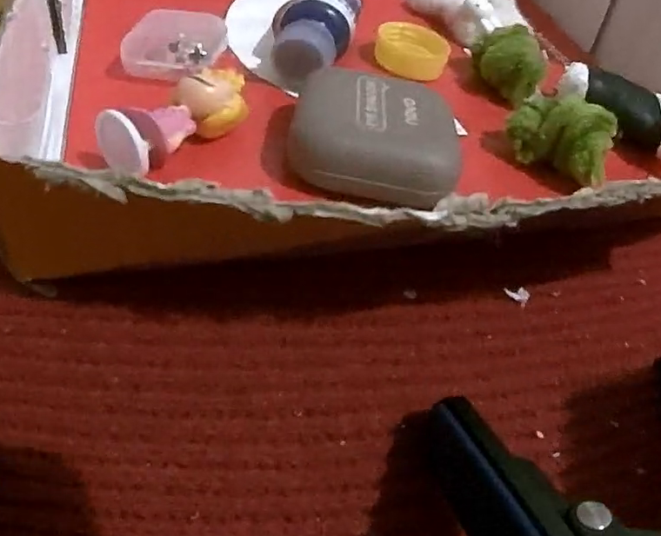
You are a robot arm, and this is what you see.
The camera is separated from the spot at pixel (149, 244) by 106 millimeters.
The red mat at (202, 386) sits 114 millimeters from the camera.
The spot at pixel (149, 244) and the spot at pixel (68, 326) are 33 millimeters apart.
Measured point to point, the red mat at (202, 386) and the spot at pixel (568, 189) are 136 millimeters apart.
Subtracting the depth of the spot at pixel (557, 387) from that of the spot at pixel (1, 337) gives -24 millimeters.
